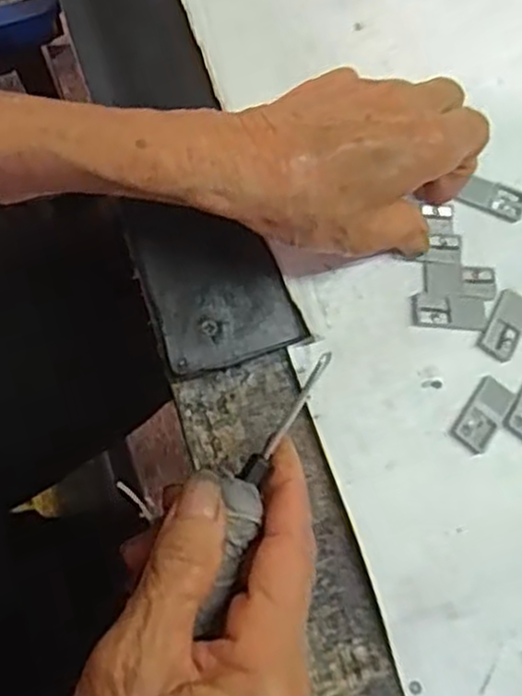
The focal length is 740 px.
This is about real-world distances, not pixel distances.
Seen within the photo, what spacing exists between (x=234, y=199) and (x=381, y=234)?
0.196 feet

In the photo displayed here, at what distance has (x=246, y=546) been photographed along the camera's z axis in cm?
26.3

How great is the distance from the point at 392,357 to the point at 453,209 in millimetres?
69

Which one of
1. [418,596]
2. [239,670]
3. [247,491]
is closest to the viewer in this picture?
[239,670]

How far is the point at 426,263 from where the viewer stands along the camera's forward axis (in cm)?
32.4

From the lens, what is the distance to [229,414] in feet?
1.030

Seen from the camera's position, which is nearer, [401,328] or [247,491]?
[247,491]

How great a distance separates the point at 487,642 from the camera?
1.046 ft

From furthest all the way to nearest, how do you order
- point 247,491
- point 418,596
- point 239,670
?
point 418,596
point 247,491
point 239,670

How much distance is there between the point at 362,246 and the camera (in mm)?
269

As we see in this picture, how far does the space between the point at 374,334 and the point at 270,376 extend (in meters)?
0.046

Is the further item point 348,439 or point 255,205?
point 348,439

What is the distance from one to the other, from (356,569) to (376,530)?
19 millimetres

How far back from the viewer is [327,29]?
328mm

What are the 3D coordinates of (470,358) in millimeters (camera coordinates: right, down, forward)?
(83, 1, 320)

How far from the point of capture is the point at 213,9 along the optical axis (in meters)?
0.316

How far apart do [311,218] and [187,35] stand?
0.120m

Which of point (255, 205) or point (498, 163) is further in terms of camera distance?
point (498, 163)

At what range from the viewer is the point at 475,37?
1.103 feet

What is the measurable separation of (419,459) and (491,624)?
0.205 feet

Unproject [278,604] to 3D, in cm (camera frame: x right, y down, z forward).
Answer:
(0.3, 7.1, 24.2)

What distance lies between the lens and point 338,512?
318 millimetres

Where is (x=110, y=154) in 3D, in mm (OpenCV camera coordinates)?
(-49, -64, 234)
